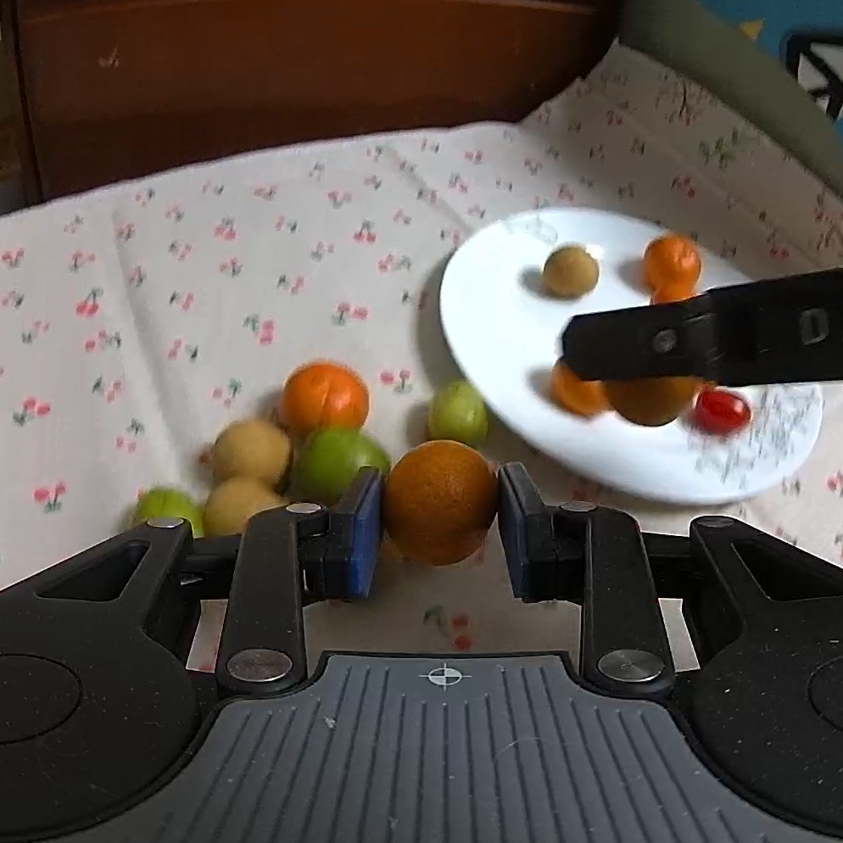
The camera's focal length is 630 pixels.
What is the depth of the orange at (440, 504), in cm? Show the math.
Real size: about 3.0 cm
Edges: (440, 440), (440, 565)
Apparent size = 565 - 440 = 125 px
Depth = focal length * real size / apparent size = 630 * 3.0 / 125 = 15.1 cm
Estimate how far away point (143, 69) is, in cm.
35.5
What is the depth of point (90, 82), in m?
0.343
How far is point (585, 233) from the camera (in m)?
0.371
